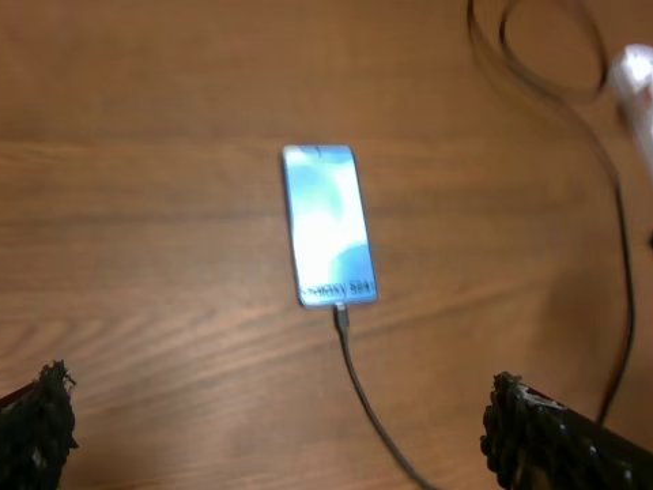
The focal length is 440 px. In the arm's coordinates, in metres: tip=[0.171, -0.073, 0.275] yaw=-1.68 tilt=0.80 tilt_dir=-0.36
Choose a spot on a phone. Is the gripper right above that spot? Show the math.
Phone: at (325, 202)
Going straight down, the gripper lands at: (196, 390)
Gap right in the picture: about 0.111 m
Gap up in the picture: about 0.176 m
Picture right, in the arm's axes = (cos(yaw), sin(yaw)) = (cos(-1.68), sin(-1.68)) = (-0.109, -0.994)
Picture up, in the arm's axes = (-sin(yaw), cos(yaw)) = (0.994, -0.109)
Move = gap right * picture right + gap up * picture up = 0.111 * (-0.109, -0.994) + 0.176 * (0.994, -0.109) = (0.163, -0.130) m
New position = tip + move = (0.171, -0.073) + (0.163, -0.130) = (0.334, -0.203) m
Length of the move = sqrt(0.163^2 + (-0.130)^2) = 0.208 m
Lined up (within 0.02 m)? 0.208 >= 0.02, so no
